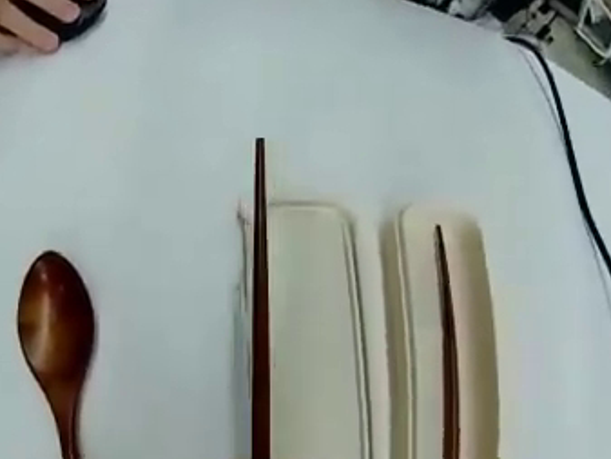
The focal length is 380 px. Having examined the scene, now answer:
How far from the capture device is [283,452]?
14.8 cm

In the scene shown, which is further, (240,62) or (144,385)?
(240,62)

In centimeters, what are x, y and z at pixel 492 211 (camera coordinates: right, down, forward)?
(12.5, -1.7, 23.6)

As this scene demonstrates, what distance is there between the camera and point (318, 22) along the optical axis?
27.8cm

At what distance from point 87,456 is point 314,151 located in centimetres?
19.7

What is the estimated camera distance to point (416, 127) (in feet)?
0.814

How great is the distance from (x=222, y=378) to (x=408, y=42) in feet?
0.967

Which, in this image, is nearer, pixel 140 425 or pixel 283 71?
pixel 140 425

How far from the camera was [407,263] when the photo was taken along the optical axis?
193 millimetres

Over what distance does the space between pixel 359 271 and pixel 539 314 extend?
0.435ft

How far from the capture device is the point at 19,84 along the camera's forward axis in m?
0.200

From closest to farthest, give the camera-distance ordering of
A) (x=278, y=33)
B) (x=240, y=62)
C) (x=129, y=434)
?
(x=129, y=434) → (x=240, y=62) → (x=278, y=33)

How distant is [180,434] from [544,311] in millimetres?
231

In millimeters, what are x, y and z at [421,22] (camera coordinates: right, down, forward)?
(115, -201, 318)

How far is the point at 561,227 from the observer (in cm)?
25.3

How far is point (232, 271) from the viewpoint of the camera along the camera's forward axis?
0.586 feet

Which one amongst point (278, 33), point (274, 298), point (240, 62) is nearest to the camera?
point (274, 298)

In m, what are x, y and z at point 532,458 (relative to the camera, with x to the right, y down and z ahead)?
(0.146, 0.128, 0.174)

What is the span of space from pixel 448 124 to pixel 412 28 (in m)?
0.118

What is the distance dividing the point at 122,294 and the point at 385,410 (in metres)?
0.136

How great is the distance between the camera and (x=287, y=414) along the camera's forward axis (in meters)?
0.155

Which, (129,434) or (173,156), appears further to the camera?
(173,156)

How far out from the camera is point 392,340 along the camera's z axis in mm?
179
